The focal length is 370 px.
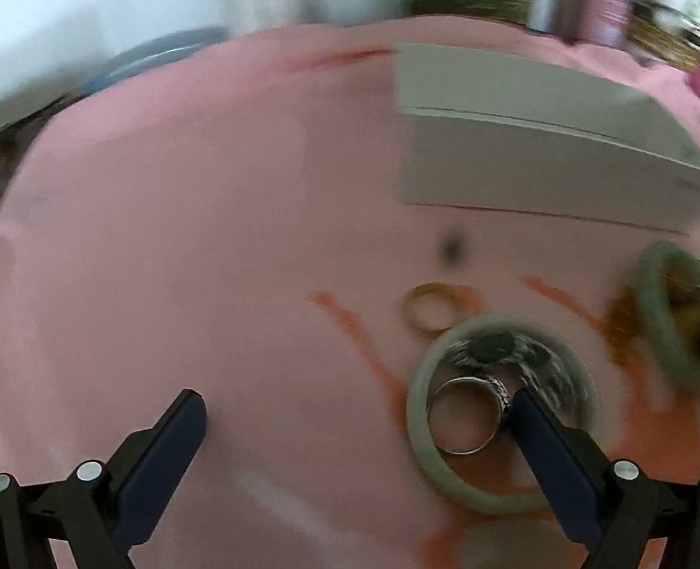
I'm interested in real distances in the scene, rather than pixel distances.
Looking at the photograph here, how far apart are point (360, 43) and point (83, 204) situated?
20.5 cm

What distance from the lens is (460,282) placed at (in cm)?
14.2

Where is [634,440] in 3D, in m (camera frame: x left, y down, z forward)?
(-0.105, 0.058, 0.099)

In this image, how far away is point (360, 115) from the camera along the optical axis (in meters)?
0.21

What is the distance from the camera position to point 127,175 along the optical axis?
0.617 feet

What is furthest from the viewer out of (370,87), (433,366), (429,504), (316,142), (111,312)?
(370,87)

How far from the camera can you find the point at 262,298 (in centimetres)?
14.0

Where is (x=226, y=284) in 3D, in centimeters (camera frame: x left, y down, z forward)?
(4.9, 0.0, 14.4)

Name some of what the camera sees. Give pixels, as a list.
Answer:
- pale green jade bangle (422,438)
- silver bangle (464,417)
- small gold ring (434,306)

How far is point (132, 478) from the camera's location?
0.06 metres

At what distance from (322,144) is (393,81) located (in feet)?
0.26

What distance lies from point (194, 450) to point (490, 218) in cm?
15.1

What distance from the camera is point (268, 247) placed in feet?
0.51

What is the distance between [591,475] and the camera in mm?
62

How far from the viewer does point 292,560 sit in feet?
0.29

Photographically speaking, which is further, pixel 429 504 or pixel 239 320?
pixel 239 320

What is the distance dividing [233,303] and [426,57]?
0.17 meters

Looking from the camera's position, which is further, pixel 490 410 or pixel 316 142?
pixel 316 142
